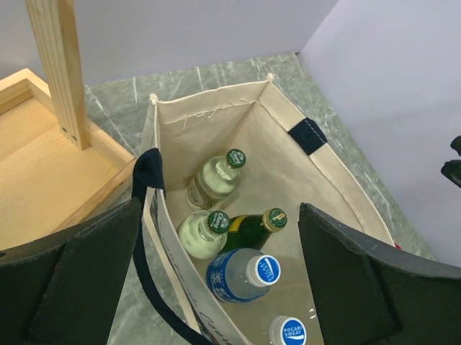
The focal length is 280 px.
how far forward along the gripper's pointing direction is the wooden tray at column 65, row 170 relative to the finger tips
Answer:
around 7.9 inches
Distance from the jaw tips to the canvas bag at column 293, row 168 along the approach axis?
Answer:
around 6.0 inches
How far should the hand move laterally to line up with the green bottle at column 250, row 231?
Answer:
right: 1.3 inches
What's the along-axis gap between the gripper tips and the blue-capped plastic bottle at column 240, row 274?
Answer:
around 1.0 inches
is the gripper right of the wooden tray
Answer:
yes
